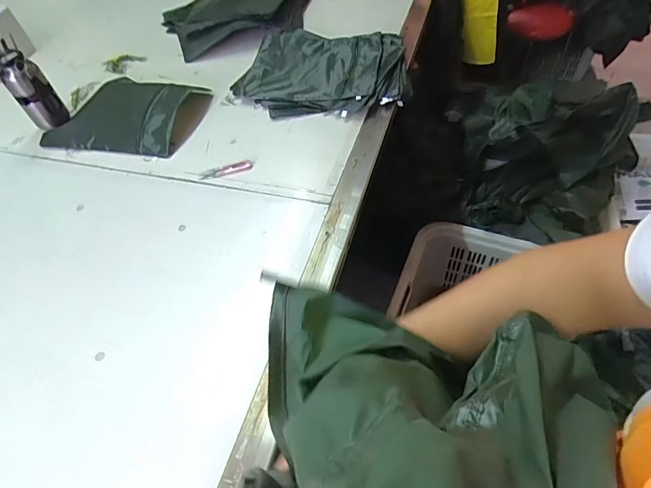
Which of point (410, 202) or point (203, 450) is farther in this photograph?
point (410, 202)

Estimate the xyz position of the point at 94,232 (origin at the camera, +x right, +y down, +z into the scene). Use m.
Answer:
(-0.411, -0.020, 0.726)

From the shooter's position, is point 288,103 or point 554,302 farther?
point 288,103

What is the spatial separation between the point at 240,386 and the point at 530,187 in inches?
38.67

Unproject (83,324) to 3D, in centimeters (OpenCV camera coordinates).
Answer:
(-36.8, 12.2, 62.1)

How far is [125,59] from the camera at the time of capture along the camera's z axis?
1109 mm

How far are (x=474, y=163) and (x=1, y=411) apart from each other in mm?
1209

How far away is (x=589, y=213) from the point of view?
3.884 feet

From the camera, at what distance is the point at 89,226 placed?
0.735 m

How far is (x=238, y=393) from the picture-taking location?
0.627m

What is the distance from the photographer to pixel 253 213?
70.7 centimetres

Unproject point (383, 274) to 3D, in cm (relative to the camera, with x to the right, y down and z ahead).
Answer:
(21.8, 11.6, 154.3)

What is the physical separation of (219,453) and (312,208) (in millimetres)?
413

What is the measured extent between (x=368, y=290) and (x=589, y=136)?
0.881m

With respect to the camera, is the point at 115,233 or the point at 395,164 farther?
the point at 395,164

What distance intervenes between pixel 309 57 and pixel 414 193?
0.517 metres

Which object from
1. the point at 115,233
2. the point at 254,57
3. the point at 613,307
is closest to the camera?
the point at 613,307

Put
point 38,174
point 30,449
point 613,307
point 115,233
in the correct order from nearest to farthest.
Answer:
point 613,307
point 30,449
point 115,233
point 38,174

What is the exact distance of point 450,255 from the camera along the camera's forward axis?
1278mm

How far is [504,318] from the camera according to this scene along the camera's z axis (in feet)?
1.120

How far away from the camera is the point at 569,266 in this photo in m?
0.324

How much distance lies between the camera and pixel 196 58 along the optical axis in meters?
1.085

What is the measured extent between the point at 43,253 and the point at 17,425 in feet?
0.941
